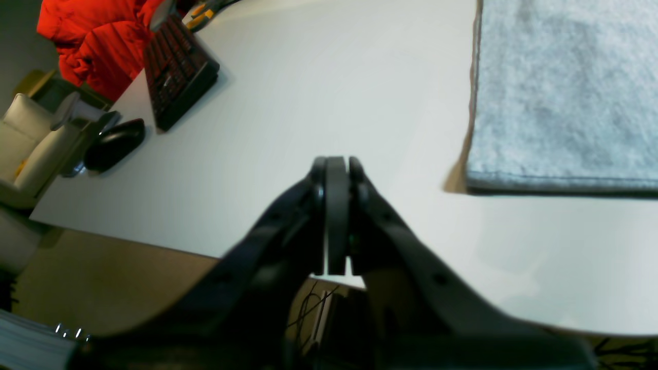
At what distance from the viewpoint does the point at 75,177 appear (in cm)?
46.5

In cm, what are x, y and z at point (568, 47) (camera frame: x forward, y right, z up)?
(17.8, 15.2, 9.1)

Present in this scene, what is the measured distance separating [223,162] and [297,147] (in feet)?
0.298

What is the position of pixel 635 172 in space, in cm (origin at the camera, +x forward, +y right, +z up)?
(12.4, 13.6, 0.7)

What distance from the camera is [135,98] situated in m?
0.541

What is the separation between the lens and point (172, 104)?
1.261 feet

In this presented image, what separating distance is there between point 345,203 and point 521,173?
0.340 feet

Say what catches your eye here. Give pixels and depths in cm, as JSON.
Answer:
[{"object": "mouse", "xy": [114, 144], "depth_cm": 40.8}, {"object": "black keyboard", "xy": [177, 72], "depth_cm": 41.5}]

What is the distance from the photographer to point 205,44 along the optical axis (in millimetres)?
516

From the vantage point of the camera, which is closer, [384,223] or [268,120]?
[384,223]

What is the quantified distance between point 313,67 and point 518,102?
0.663ft

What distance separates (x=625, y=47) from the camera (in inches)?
6.37

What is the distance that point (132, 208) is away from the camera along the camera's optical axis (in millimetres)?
321

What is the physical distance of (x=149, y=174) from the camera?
1.135 feet

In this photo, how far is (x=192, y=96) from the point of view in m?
0.391

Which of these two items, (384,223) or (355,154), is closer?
(384,223)

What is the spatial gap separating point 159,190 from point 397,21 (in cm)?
31.0

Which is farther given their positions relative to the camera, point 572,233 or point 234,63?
point 234,63
